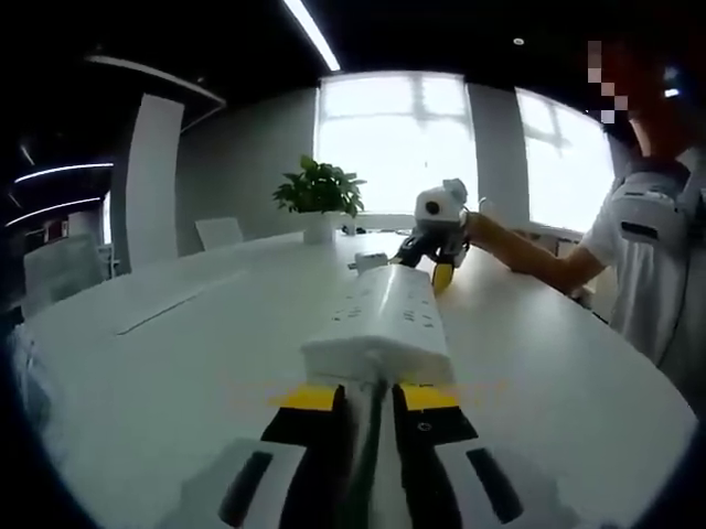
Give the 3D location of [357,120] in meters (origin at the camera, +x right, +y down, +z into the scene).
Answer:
(-0.048, -1.831, 2.302)

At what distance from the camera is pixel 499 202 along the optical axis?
2.267m

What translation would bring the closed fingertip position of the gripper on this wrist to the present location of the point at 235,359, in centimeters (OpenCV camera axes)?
(-9.2, 1.1, 2.4)

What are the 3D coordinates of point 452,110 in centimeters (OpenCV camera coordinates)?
(107.2, -196.5, 209.8)

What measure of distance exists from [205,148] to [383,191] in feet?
8.361

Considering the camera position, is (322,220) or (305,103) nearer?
(322,220)

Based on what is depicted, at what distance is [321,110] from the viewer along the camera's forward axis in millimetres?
2319

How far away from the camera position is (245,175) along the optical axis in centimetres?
243.6

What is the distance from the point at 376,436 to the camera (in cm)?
8.8

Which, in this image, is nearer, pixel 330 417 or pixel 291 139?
pixel 330 417

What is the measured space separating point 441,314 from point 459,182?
228mm

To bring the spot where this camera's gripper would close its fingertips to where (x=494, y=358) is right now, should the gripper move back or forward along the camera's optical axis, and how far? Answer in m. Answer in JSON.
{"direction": "forward", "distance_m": 0.023}

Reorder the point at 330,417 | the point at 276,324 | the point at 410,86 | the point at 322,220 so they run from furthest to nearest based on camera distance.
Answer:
1. the point at 410,86
2. the point at 322,220
3. the point at 276,324
4. the point at 330,417

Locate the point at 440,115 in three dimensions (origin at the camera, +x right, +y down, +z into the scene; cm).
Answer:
(91.7, -188.8, 213.9)

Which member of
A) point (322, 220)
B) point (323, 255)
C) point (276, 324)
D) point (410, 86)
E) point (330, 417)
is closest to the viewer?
point (330, 417)

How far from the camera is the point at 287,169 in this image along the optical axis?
2406 mm

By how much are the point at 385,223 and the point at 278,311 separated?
92.84 inches

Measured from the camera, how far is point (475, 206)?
92.18 inches

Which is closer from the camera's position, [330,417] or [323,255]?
[330,417]

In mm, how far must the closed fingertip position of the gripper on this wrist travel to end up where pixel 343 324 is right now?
27

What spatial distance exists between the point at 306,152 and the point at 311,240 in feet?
6.360

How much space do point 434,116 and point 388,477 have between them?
2972 mm

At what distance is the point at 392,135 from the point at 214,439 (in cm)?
281.8

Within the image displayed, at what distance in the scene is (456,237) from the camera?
0.343m

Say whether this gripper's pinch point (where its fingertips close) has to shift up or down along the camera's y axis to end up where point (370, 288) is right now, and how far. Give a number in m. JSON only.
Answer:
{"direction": "up", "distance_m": 0.041}

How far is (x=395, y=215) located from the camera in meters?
2.454

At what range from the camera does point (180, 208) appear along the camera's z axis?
2.531 meters
